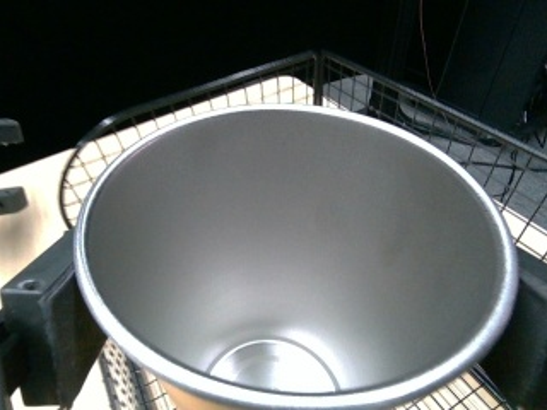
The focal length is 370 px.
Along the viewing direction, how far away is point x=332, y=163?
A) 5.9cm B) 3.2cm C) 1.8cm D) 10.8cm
D
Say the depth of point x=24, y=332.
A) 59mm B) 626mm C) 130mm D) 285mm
A
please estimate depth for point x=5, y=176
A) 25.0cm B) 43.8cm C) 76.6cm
B
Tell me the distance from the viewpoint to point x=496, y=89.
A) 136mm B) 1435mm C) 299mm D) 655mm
B
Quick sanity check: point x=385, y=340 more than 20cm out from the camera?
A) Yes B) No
B
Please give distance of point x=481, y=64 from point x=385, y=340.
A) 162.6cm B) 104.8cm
A
